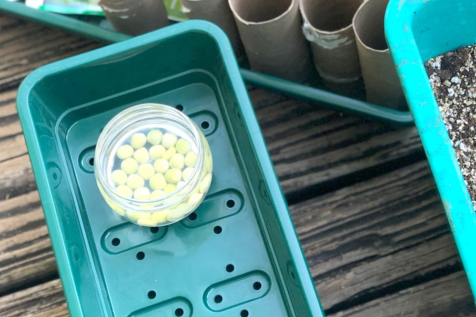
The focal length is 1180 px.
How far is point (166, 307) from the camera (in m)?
0.727
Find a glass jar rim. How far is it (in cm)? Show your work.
Position in the image: (123, 129)
Edge pixels: (133, 105), (161, 209)
Size in the image = √((161 - 133)² + (209 - 105)²) = 108 px
True size ≈ 6.7 cm
Depth = focal length × true size / size in the image = 1180 × 6.7 / 108 = 73.2 cm
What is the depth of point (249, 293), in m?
0.729
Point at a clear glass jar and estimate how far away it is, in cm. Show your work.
Position in the image: (153, 165)
Edge pixels: (132, 107), (173, 223)
Size in the image = √((173 - 132)² + (223 - 107)²) = 123 px
True size ≈ 7.7 cm
Depth = focal length × true size / size in the image = 1180 × 7.7 / 123 = 73.9 cm
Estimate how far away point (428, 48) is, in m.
0.710
